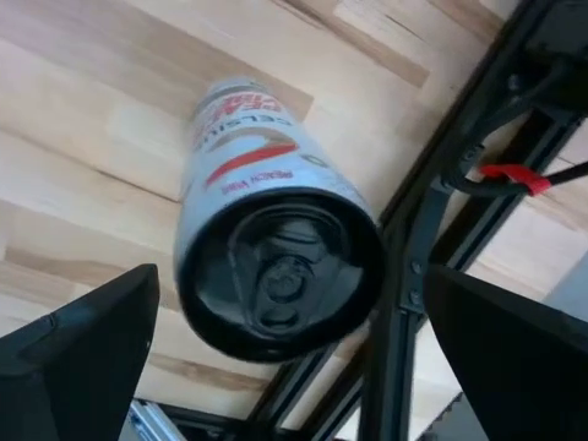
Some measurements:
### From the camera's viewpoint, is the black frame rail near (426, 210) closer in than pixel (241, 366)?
Yes

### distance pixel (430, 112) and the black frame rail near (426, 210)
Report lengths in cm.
approx 6.2 cm

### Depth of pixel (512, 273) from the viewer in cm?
Close to 32.3 cm.

